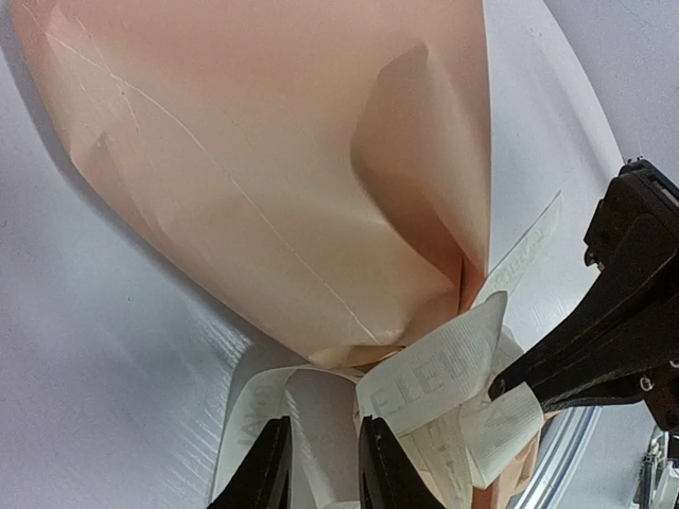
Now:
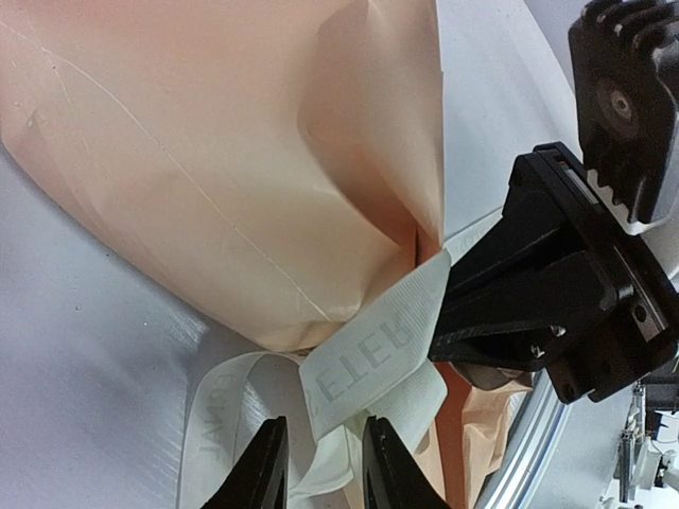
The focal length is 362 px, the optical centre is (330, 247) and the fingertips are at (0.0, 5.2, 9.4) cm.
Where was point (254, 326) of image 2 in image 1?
[304, 342]
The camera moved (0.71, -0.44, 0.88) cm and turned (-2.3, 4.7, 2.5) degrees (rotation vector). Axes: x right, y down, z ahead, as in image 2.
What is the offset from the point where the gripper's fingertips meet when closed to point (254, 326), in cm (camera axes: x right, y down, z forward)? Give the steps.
In image 1: (304, 342)
Lens distortion: too large to triangulate
Estimated depth ≈ 14.2 cm
Right of the camera ≈ -3.1 cm
Down from the camera ≈ 3.2 cm
From the fingertips = (right, down, depth) − fingertips = (-3.1, 3.2, 14.2) − (0.0, 5.2, 9.4) = (-3.1, -2.0, 4.8) cm
Is that point where the fingertips would close? no
